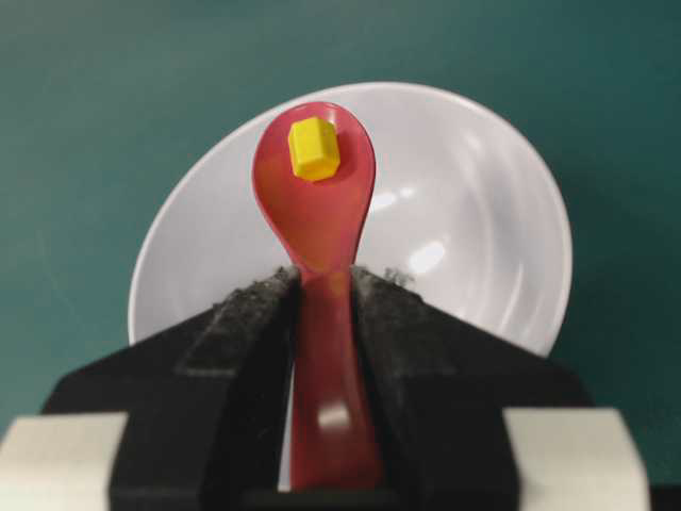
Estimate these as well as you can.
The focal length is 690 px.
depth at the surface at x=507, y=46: 343 mm
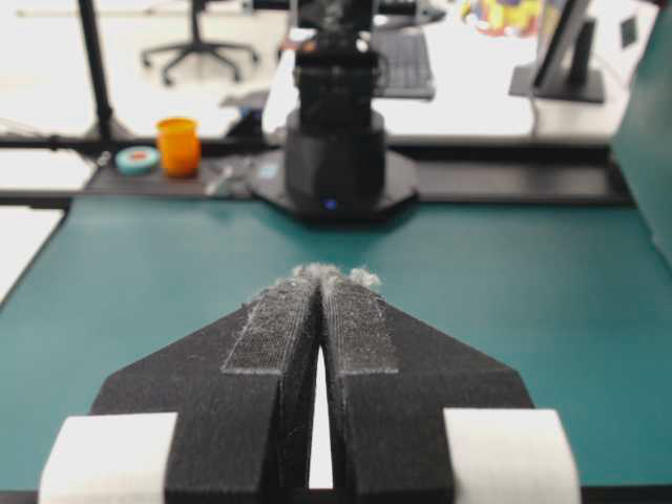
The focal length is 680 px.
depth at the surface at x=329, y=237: 765 mm
